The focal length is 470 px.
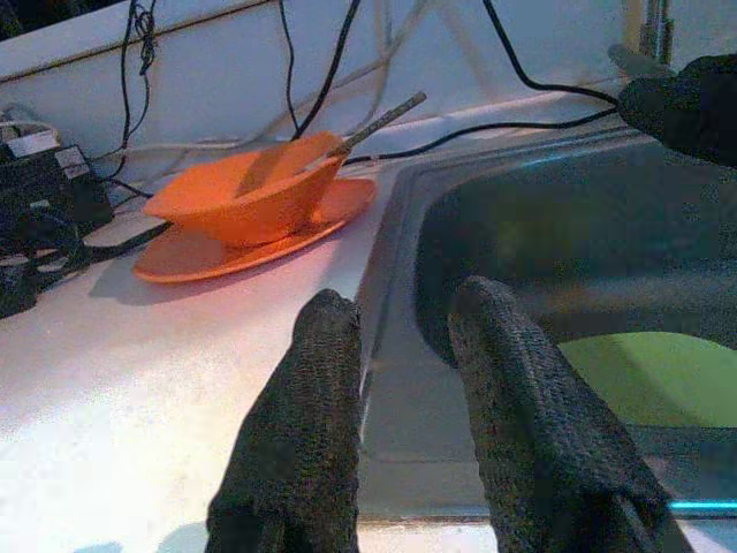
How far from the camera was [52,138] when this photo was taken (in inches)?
22.00

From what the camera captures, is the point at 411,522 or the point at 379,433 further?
the point at 379,433

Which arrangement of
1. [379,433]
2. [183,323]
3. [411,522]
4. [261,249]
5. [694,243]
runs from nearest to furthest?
[411,522]
[379,433]
[183,323]
[261,249]
[694,243]

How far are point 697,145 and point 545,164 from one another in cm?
28.6

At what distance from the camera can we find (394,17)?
1.591 feet

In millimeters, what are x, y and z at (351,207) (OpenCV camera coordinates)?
(-19, -65, 423)

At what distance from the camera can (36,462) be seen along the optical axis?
0.228 metres

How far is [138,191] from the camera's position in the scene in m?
0.610

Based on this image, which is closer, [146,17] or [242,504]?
[242,504]

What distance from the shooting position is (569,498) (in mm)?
54

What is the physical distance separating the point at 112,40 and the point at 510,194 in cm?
48.3

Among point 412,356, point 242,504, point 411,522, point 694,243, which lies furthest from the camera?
point 694,243

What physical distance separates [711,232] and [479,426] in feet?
1.668

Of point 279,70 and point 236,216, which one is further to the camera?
point 279,70

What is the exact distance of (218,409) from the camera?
0.230 meters

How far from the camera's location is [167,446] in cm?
21.6

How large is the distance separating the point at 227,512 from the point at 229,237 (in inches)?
13.50

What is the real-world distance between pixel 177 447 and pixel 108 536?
4.3 cm

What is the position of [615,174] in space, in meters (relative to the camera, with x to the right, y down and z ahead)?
(0.240, -0.103, 0.452)

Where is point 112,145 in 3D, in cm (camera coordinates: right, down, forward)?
(-34.1, -17.6, 60.2)

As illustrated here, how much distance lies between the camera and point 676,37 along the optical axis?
0.477 m

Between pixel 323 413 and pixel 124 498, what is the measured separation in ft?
0.586

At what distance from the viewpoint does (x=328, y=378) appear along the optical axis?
2.75 inches
